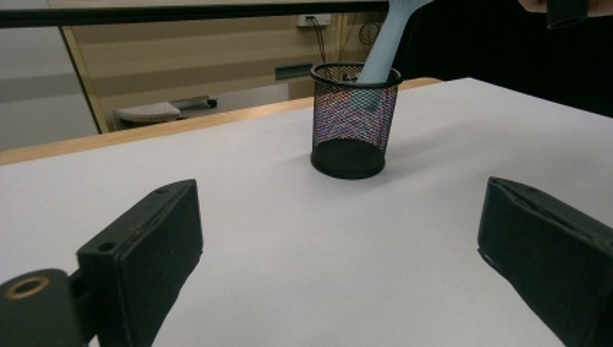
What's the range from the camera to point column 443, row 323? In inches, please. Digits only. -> 7.4
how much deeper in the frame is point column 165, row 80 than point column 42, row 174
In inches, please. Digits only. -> 39.1
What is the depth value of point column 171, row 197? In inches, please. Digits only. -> 3.2
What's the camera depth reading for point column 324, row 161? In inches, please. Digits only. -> 12.9
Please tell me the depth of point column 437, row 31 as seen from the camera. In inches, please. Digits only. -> 49.6
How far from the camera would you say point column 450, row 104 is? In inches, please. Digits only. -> 20.0
